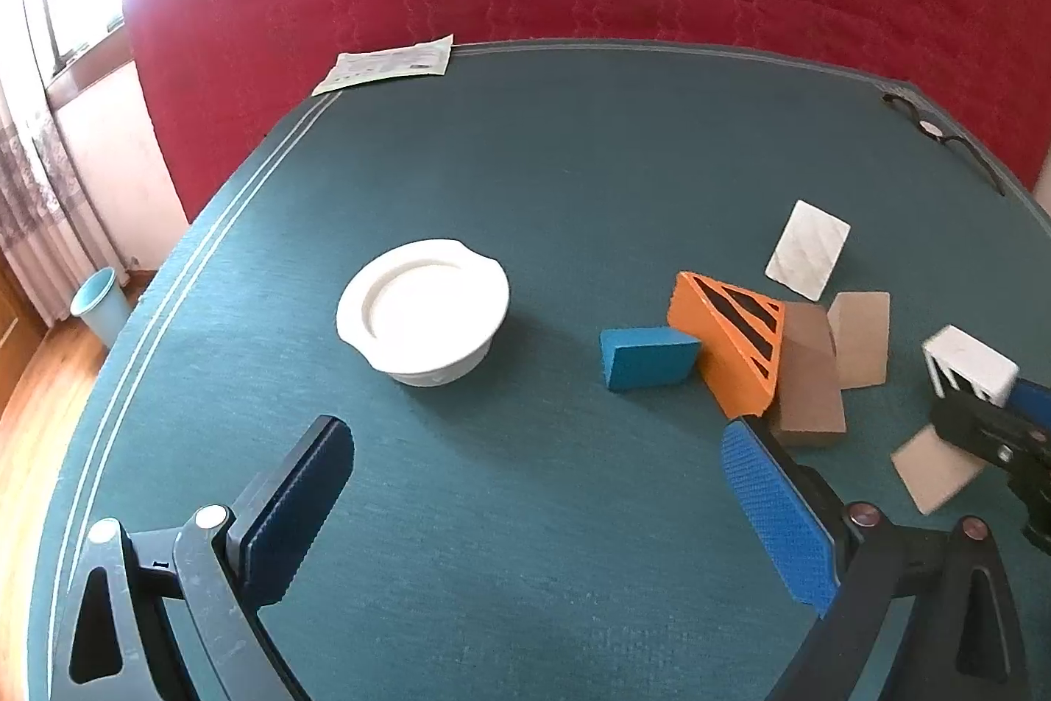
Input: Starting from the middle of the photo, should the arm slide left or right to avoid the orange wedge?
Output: Left
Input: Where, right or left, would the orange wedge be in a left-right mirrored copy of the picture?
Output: Left
